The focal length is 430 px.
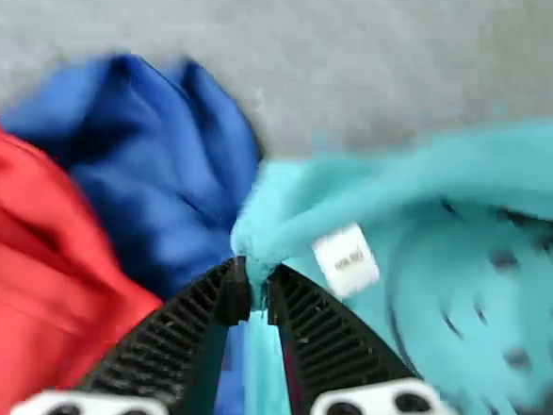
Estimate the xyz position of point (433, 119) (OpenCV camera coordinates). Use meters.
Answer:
(0.069, -0.039, 0.189)

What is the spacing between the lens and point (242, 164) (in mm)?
196

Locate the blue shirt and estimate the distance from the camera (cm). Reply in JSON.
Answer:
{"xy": [160, 158], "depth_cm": 20.3}

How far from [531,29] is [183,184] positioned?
0.166 m

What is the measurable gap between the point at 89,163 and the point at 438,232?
0.164m

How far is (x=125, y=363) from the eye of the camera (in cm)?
8.7

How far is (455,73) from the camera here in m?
0.188

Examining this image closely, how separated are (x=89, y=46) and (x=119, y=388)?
0.190m

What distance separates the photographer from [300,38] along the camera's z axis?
0.653ft

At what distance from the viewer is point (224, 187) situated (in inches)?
7.73

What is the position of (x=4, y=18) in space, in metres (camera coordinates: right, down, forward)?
(-0.145, -0.100, 0.224)

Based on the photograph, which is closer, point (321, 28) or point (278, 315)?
point (278, 315)

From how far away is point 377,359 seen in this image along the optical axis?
0.293 ft

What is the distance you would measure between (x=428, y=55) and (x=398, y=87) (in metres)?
0.018

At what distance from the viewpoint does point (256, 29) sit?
202mm

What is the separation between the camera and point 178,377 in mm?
83

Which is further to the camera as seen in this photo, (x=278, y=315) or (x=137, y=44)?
(x=137, y=44)
